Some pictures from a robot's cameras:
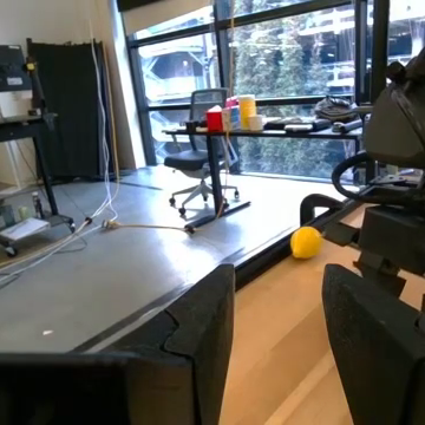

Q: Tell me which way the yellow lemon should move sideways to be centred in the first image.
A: left
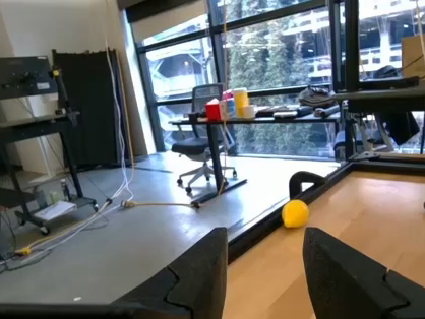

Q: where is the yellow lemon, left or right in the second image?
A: right
